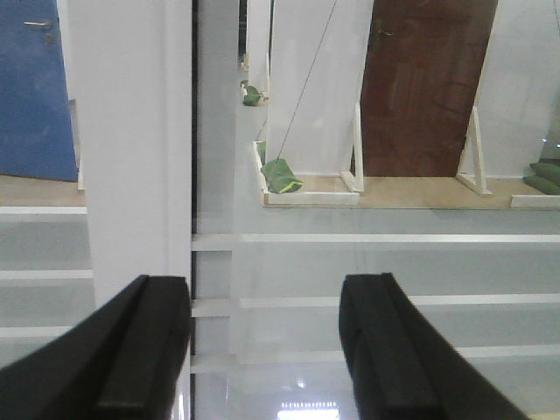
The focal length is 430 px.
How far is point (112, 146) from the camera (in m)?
0.32
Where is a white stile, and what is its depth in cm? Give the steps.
Pixel: (132, 149)
Endpoints: (81, 153), (191, 153)
Span in pixels = 191 - 81 = 110 px
Real span ≈ 8.0 cm
Depth = focal length · real span / span in pixels = 430 · 8.0 / 110 = 31.3 cm
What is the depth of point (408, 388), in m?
0.07
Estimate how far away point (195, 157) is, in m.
0.35
